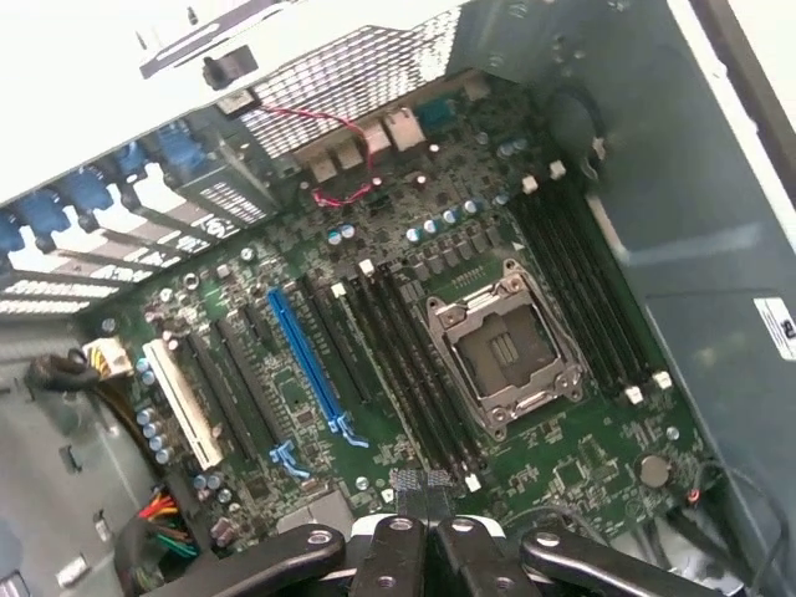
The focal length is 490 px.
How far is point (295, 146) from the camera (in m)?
0.28
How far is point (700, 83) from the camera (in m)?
0.18
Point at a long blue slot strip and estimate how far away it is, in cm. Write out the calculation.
Location: (302, 351)
Endpoints: (268, 292), (354, 444)
Span in the image = √((354 - 268)² + (444 - 292)²) = 175 px
True span ≈ 10.9 cm
Depth = focal length · true span / span in the image = 490 · 10.9 / 175 = 30.5 cm
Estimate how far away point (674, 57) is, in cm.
18.7
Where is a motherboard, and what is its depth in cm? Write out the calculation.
Location: (443, 322)
Endpoints: (193, 492), (615, 265)
Span in the image = √((615 - 193)² + (492 - 265)²) = 479 px
True span ≈ 31.0 cm
Depth = focal length · true span / span in the image = 490 · 31.0 / 479 = 31.7 cm
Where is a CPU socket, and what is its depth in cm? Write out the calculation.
Location: (513, 360)
Endpoints: (478, 291), (537, 407)
Span in the image = √((537 - 478)² + (407 - 291)²) = 130 px
True span ≈ 8.4 cm
Depth = focal length · true span / span in the image = 490 · 8.4 / 130 = 31.7 cm
